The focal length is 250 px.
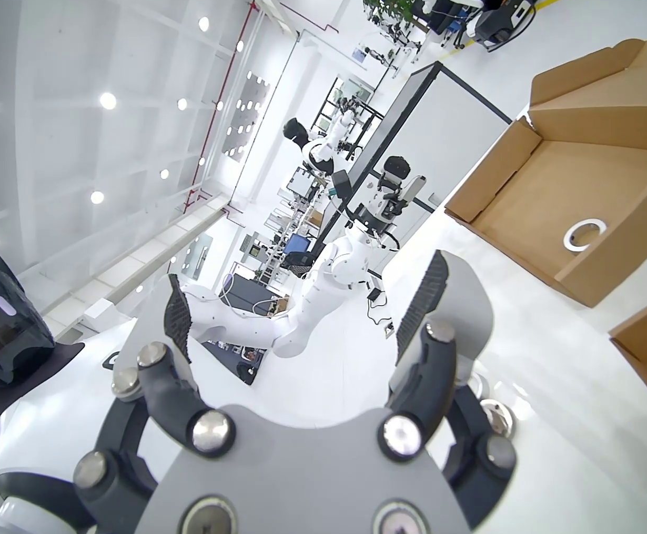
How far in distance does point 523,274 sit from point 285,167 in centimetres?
612.9

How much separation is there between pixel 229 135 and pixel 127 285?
4.035 metres

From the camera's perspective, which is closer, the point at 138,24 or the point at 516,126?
the point at 516,126

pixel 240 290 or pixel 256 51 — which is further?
pixel 256 51

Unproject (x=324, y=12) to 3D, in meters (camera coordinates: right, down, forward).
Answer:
(0.027, -5.090, 4.700)

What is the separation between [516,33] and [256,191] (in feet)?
17.435

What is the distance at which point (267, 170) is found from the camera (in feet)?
19.606

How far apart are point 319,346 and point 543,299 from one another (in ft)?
9.096

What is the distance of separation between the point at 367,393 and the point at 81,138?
15.503ft

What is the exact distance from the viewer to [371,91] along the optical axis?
204.51 inches

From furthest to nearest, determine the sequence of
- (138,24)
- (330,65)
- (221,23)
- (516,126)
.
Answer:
(330,65), (221,23), (138,24), (516,126)

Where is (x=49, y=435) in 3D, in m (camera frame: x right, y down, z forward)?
(-0.317, 0.196, 0.254)

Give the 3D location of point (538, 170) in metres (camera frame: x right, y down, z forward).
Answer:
(0.389, -0.175, 0.450)

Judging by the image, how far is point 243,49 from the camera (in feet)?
17.120

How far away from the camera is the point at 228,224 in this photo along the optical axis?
6.011 m

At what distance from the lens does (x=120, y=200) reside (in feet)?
14.377

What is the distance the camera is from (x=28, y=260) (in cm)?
323.0

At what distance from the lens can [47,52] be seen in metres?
2.220

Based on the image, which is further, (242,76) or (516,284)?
(242,76)

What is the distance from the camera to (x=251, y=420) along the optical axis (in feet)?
0.196

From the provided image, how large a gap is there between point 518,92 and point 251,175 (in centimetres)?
548.4

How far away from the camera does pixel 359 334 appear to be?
2264 mm

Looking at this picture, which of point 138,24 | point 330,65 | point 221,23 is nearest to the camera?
point 138,24
